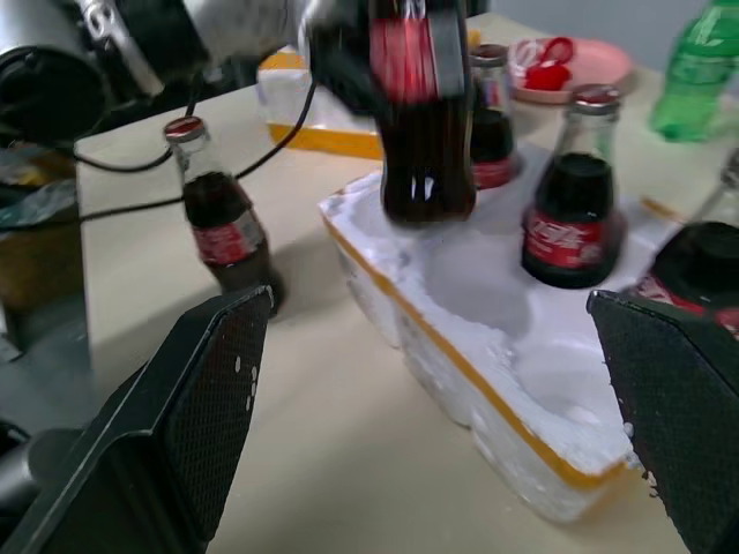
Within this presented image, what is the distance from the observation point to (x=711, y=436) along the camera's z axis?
64mm

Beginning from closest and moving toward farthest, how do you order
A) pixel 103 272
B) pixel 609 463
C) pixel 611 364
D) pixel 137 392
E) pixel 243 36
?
pixel 137 392 → pixel 611 364 → pixel 609 463 → pixel 243 36 → pixel 103 272

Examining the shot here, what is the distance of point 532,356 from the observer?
0.263m

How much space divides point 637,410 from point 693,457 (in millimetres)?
15

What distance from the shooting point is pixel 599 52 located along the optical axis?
65.7 centimetres

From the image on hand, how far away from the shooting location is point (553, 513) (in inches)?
9.50

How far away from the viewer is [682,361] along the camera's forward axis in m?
0.070

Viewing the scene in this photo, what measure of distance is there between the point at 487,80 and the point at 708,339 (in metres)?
0.292

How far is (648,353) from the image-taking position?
0.080 metres

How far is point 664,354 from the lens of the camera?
0.245ft

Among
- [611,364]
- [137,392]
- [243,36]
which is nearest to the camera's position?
[137,392]

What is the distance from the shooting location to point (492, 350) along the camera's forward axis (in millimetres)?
235

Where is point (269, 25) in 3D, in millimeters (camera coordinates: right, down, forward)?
(-60, -160, 288)

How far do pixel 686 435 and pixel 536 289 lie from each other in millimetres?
233

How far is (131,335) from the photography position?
1.362 feet

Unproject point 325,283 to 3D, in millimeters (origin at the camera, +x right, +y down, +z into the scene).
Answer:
(-36, 6, 425)

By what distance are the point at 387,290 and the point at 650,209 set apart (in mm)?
183

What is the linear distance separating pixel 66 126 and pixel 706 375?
1.038 ft

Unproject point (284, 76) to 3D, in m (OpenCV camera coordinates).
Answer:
(-0.099, -0.250, 0.567)

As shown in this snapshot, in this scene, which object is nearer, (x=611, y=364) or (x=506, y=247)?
(x=611, y=364)

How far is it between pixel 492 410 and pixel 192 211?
0.798 feet

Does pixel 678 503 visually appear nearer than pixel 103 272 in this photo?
Yes

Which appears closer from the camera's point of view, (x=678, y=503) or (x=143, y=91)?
(x=678, y=503)
